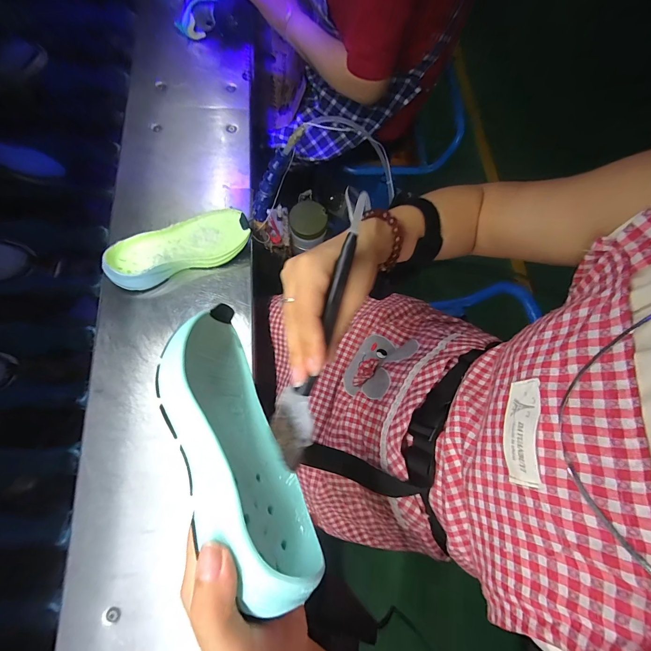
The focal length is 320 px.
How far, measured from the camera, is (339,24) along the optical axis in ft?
2.03

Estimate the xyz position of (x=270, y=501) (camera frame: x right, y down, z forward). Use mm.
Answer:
(-36, 117, 213)

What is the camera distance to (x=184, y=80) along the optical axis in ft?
2.24

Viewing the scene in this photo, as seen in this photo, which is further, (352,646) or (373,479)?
(373,479)

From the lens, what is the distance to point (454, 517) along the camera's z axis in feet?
0.96

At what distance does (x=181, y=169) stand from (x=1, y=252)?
13.05 inches

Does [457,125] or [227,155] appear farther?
[457,125]

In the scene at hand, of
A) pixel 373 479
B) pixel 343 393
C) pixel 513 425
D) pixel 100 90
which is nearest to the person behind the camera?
pixel 513 425

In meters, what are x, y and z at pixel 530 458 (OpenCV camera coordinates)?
(0.127, 0.082, 0.199)

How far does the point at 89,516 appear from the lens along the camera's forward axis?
0.42 m

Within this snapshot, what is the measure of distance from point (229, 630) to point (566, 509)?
0.602 ft

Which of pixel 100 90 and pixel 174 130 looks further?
pixel 100 90

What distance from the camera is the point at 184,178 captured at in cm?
60.5

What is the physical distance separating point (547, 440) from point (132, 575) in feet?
1.65

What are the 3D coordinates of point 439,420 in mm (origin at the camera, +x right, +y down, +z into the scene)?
(118, 98, 333)

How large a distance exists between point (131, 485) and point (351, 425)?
310 mm

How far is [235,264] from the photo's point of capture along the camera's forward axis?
0.55m

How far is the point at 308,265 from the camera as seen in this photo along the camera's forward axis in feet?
0.72

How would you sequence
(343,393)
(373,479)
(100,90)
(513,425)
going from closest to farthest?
(513,425)
(373,479)
(343,393)
(100,90)

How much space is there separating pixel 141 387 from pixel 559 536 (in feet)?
1.65

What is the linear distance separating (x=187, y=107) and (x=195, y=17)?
8.20 inches

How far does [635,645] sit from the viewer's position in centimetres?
13.9

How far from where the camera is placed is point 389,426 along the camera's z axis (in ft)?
1.19
